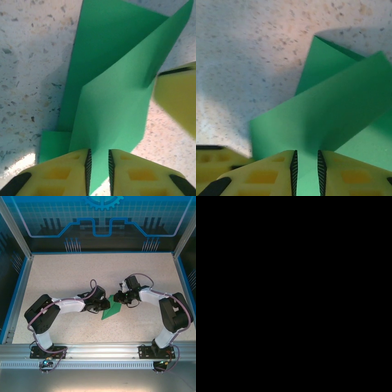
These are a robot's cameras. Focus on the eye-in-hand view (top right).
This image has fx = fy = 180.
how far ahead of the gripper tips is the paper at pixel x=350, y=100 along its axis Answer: Around 0.013 metres to go.
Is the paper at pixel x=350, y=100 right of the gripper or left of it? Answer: Right.
